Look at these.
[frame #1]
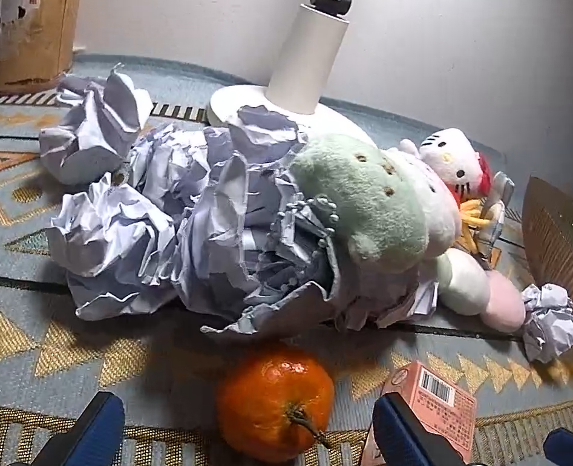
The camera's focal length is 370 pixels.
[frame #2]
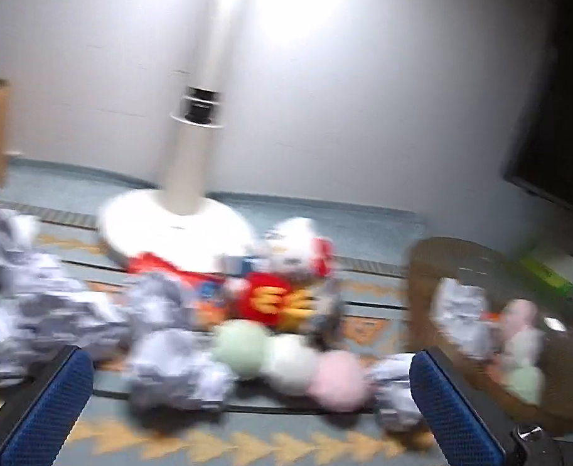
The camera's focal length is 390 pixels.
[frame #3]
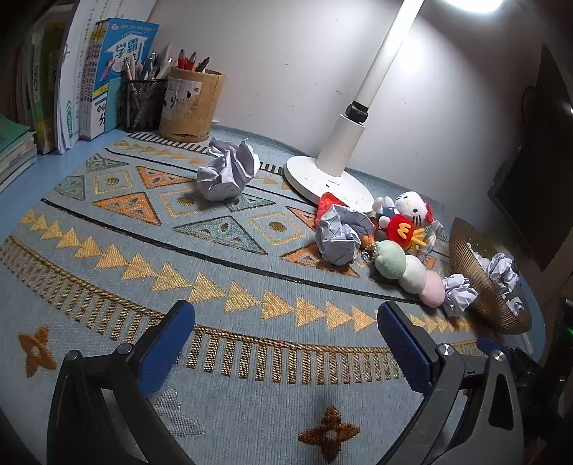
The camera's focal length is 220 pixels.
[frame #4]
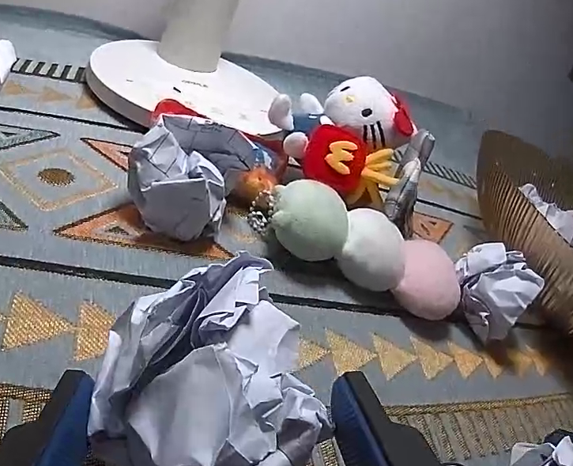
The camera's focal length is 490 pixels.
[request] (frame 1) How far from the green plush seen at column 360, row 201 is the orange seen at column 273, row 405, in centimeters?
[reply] Approximately 6.5 cm.
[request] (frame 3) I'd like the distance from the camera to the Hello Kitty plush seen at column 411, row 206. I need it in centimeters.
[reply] Approximately 25.2 cm.
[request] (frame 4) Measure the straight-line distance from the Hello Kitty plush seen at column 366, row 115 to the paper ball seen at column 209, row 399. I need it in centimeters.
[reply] Approximately 22.7 cm.
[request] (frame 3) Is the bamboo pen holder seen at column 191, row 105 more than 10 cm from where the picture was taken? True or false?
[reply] True.
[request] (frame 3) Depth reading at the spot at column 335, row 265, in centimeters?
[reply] Approximately 21.9 cm.
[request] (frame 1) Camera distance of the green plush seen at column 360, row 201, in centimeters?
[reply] Approximately 10.7 cm.
